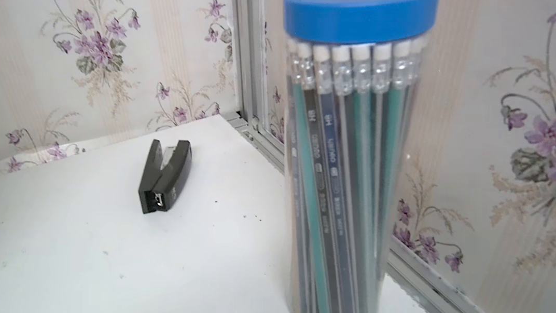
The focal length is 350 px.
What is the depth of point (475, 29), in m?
0.26
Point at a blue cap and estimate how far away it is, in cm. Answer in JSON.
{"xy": [362, 11], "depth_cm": 14.6}
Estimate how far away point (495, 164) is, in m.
0.27
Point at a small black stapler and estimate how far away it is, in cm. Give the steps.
Pixel: (164, 178)
Endpoints: (143, 170), (184, 182)
Size in the image = sqrt((184 - 143)^2 + (182 - 170)^2) = 43 px
Actual size ≈ 4.7 cm
Distance from the camera = focal length * actual size / size in the image = 350 * 4.7 / 43 = 38.3 cm
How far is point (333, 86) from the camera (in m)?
0.16
